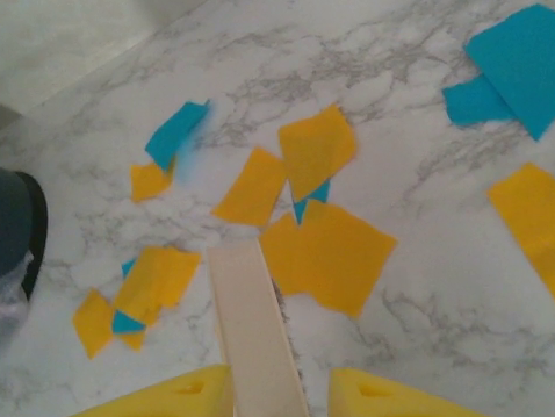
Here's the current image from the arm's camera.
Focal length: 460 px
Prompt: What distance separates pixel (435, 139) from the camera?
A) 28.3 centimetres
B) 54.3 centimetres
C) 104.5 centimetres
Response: A

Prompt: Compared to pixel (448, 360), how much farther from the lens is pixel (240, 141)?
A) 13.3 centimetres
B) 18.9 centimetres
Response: A

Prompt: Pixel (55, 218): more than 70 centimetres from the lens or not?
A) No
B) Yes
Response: A

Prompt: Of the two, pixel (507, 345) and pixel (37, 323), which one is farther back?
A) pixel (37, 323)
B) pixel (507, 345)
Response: A

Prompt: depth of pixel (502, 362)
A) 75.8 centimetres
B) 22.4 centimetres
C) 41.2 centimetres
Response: B

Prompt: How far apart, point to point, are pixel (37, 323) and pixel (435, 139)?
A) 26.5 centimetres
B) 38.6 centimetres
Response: B

